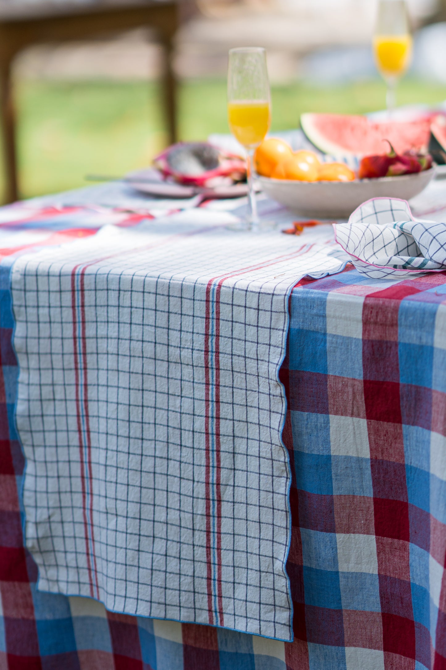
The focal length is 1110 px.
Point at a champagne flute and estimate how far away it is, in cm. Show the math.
Location: (248, 108)
Edge pixels: (247, 47), (252, 230)
Span in the image = √((252 - 247)² + (230 - 47)²) = 183 px
Real span ≈ 23.3 cm
Depth = focal length × real span / span in the image = 1110 × 23.3 / 183 = 141.3 cm
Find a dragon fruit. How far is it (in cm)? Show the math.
Location: (201, 165)
Edge pixels: (154, 159), (245, 170)
Span in the image = √((245 - 154)² + (170 - 159)²) = 92 px
Real span ≈ 14.0 cm
Depth = focal length × real span / span in the image = 1110 × 14.0 / 92 = 168.9 cm
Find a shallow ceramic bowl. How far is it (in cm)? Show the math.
Location: (342, 193)
Edge pixels: (269, 197), (428, 182)
Span in the image = √((428 - 269)² + (197 - 182)²) = 160 px
Real span ≈ 20.5 cm
Depth = focal length × real span / span in the image = 1110 × 20.5 / 160 = 142.2 cm
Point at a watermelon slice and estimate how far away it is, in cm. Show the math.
Location: (363, 134)
Edge pixels: (303, 130), (428, 137)
Span in the image = √((428 - 303)² + (137 - 130)²) = 125 px
Real span ≈ 19.7 cm
Depth = focal length × real span / span in the image = 1110 × 19.7 / 125 = 174.9 cm
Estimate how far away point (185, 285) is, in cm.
118.4
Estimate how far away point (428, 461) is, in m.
1.098
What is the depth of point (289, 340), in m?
1.147
